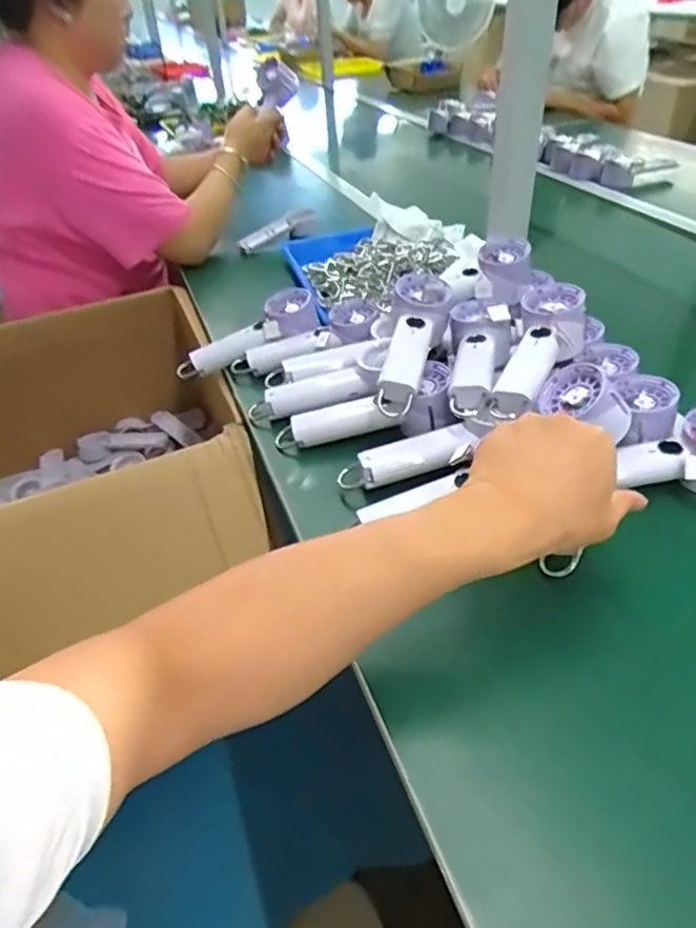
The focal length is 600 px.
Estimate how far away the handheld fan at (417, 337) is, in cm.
64.7
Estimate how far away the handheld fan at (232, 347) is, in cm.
77.6
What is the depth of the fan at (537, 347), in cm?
61.1
